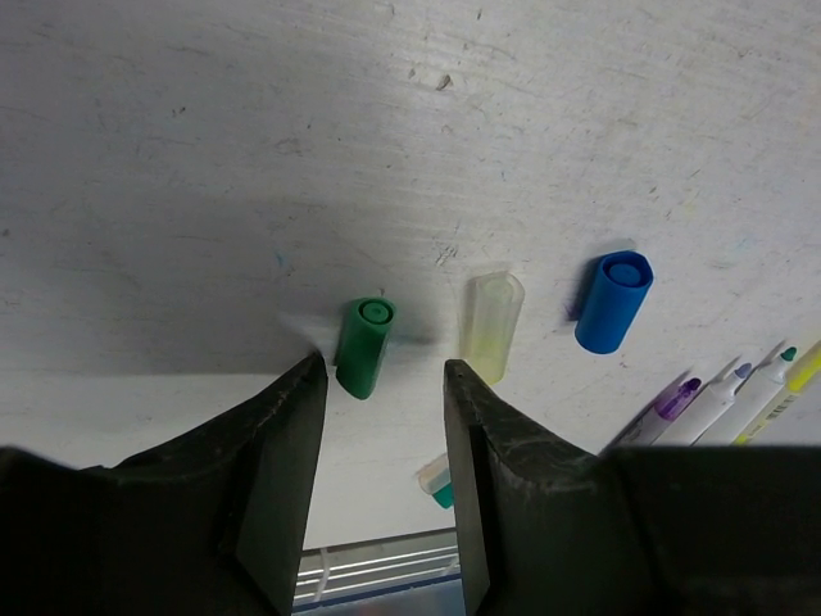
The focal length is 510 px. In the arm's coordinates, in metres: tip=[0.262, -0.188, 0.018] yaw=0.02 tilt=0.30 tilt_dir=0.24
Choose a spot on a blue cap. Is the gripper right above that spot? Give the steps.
Blue cap: at (622, 279)
Where the gripper would land: (382, 369)
Offset right in the image ~ 0.069 m
Offset up in the image ~ 0.023 m
Image right, in the arm's axes = (cos(yaw), sin(yaw)) = (cos(0.02), sin(0.02)) = (1.000, 0.020)
Image up, in the arm's axes = (-sin(yaw), cos(yaw)) = (-0.020, 1.000)
Move = offset right * image right + offset up * image up = 0.069 * (1.000, 0.020) + 0.023 * (-0.020, 1.000) = (0.069, 0.024) m
Goal = tip + move = (0.262, -0.188) + (0.069, 0.024) = (0.331, -0.164) m
Length of the move = sqrt(0.069**2 + 0.024**2) = 0.073 m
Lined up (within 0.02 m)? 0.073 >= 0.02, so no
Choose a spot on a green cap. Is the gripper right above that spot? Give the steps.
Green cap: at (368, 317)
Where the gripper would land: (382, 369)
Offset right in the image ~ -0.003 m
Offset up in the image ~ 0.024 m
Image right, in the arm's axes = (cos(yaw), sin(yaw)) = (cos(0.02), sin(0.02)) = (1.000, 0.020)
Image up, in the arm's axes = (-sin(yaw), cos(yaw)) = (-0.020, 1.000)
Move = offset right * image right + offset up * image up = -0.003 * (1.000, 0.020) + 0.024 * (-0.020, 1.000) = (-0.003, 0.024) m
Goal = tip + move = (0.262, -0.188) + (-0.003, 0.024) = (0.259, -0.164) m
Length of the move = sqrt((-0.003)**2 + 0.024**2) = 0.024 m
Lined up (within 0.02 m)? 0.024 >= 0.02, so no
